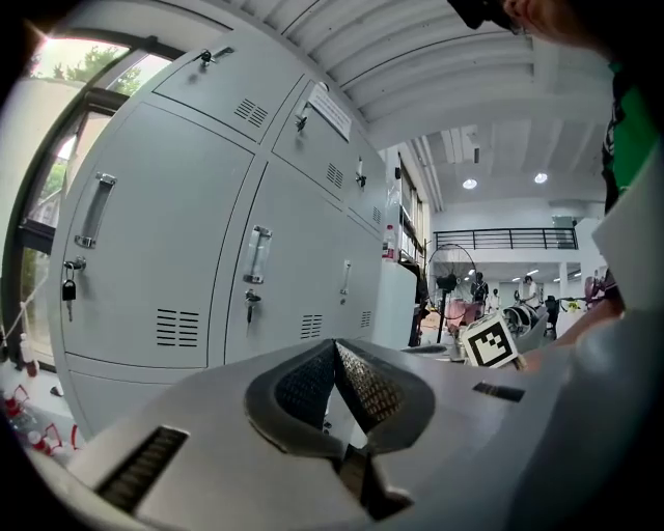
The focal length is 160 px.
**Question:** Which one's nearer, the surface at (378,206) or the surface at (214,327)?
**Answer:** surface at (214,327)

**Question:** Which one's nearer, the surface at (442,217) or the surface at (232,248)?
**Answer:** surface at (232,248)

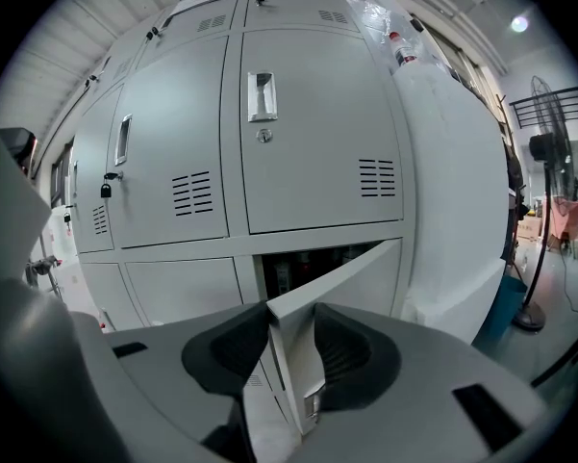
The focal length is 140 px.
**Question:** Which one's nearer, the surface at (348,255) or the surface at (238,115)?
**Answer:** surface at (238,115)

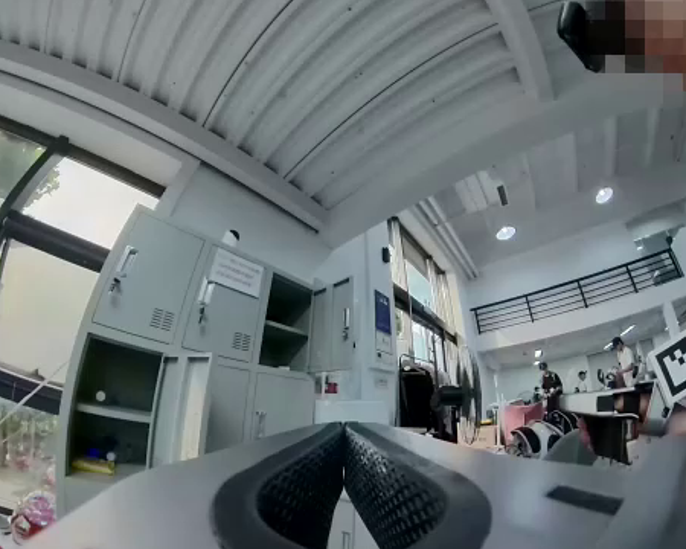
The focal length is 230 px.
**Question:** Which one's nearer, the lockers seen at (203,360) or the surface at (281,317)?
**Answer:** lockers seen at (203,360)

